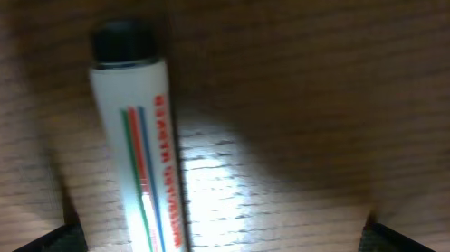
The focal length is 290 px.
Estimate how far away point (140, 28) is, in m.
0.06
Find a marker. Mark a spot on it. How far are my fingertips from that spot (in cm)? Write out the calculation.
Where the fingertips would meet: pixel (218, 246), depth: about 9.5 cm
Marker: pixel (129, 69), depth: about 6.1 cm
Forward = object depth - fingertip depth = 6.1 - 9.5 = -3.4 cm
Right of the fingertips: about -1.8 cm
Down from the fingertips: about -4.9 cm
Total distance = sqrt(forward^2 + right^2 + down^2) = sqrt((-3.4)^2 + (-1.8)^2 + (-4.9)^2) = 6.2 cm
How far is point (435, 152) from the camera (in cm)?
8.1
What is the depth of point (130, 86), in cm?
6.2
